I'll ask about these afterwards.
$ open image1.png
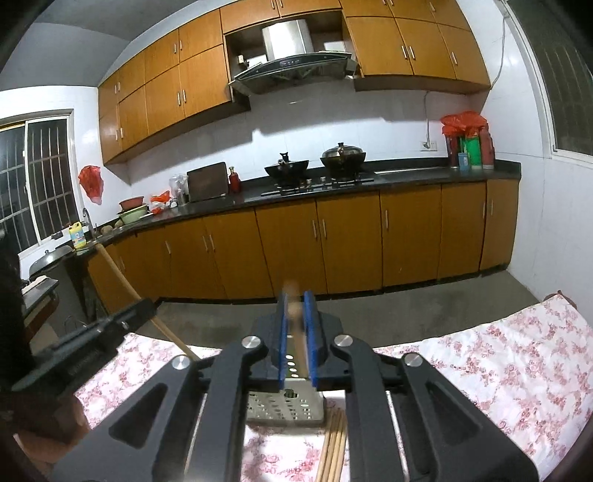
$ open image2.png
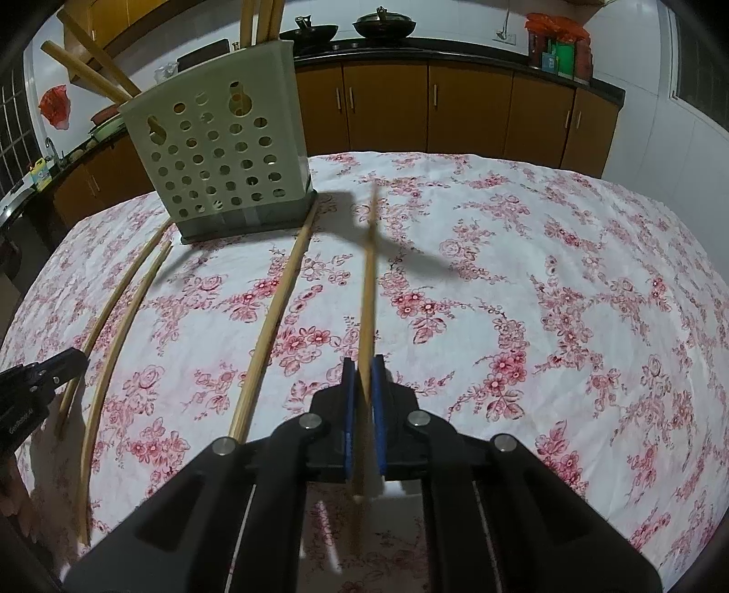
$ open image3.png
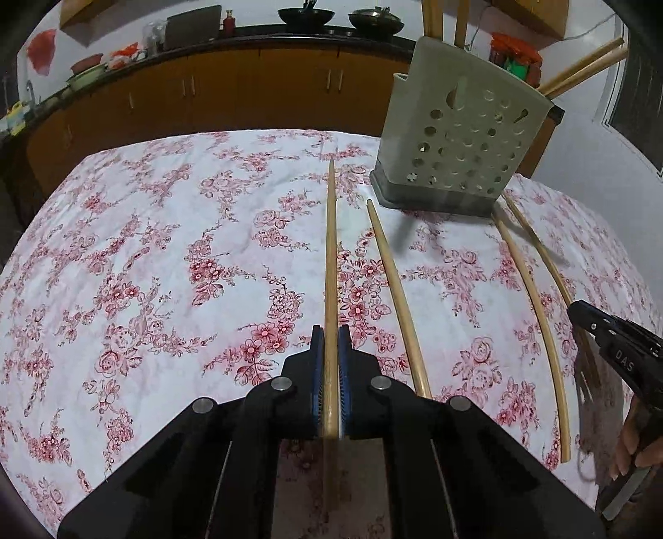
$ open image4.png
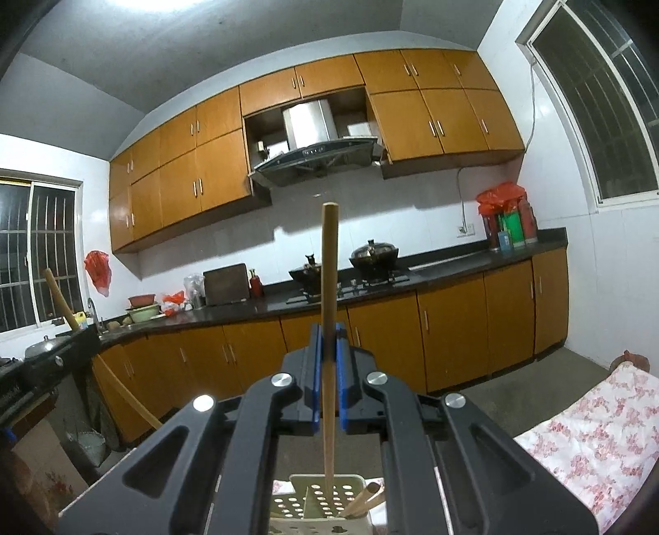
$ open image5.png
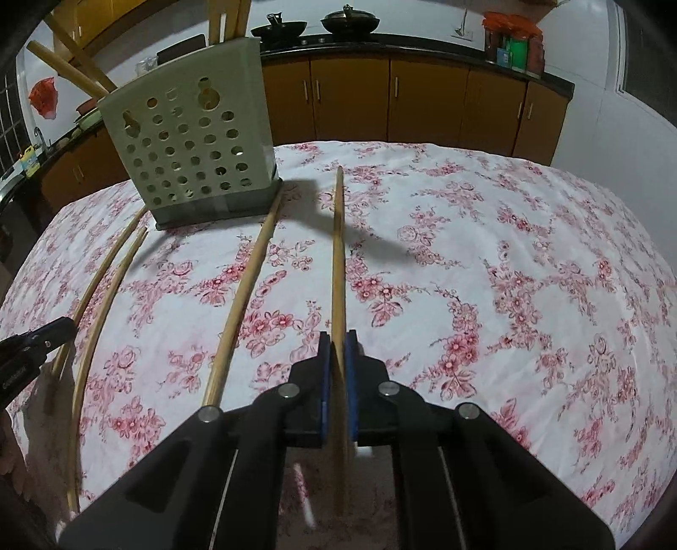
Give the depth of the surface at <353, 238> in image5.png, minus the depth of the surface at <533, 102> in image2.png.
-76 cm.
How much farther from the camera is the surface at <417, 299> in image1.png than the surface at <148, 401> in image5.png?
122 cm.
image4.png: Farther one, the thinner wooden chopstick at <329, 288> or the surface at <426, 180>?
The surface at <426, 180>.
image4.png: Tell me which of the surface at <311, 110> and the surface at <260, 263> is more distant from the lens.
The surface at <260, 263>.
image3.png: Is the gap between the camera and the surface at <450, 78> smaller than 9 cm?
No.
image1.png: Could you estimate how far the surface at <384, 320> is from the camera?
Approx. 124 cm.
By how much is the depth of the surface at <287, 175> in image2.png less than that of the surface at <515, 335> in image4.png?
104 cm.
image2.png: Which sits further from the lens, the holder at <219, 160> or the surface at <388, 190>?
The surface at <388, 190>.
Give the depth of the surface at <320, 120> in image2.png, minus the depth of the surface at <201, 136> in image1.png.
-71 cm.
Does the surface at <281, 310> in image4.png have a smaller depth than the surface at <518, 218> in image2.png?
No.
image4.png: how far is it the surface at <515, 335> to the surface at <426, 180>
Approx. 131 cm.
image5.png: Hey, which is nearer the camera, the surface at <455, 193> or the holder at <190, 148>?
The holder at <190, 148>.
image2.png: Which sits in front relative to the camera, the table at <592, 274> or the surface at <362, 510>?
The surface at <362, 510>.
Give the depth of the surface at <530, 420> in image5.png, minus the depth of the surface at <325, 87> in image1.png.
-146 cm.
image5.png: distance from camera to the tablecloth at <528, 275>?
Approx. 16 cm.
